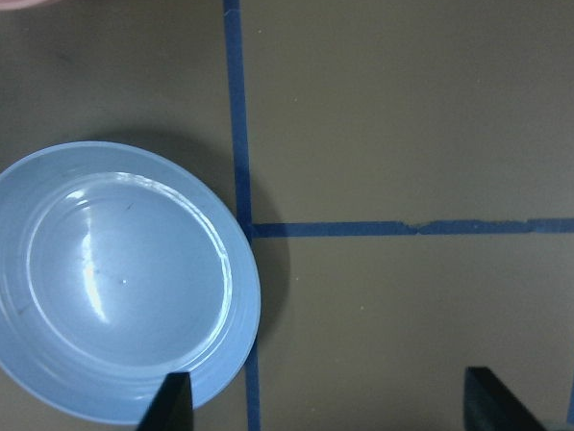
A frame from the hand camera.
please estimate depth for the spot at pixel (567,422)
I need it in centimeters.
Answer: 32.5 centimeters.
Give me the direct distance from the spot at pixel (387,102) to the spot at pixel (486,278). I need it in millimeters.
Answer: 136 millimeters.
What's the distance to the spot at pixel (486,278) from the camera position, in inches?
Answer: 11.9 inches.
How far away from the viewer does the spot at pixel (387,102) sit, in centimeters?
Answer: 27.6 centimeters.
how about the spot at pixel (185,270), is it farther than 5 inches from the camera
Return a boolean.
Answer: True
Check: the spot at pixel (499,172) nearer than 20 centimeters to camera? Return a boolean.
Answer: False
